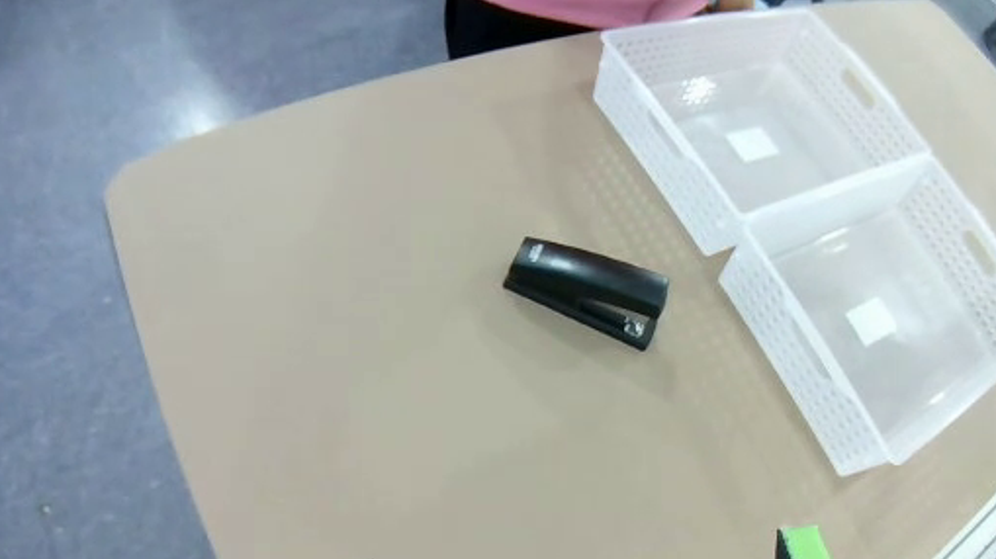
[INFO] the black stapler seen at (611, 296) long side: 109 mm
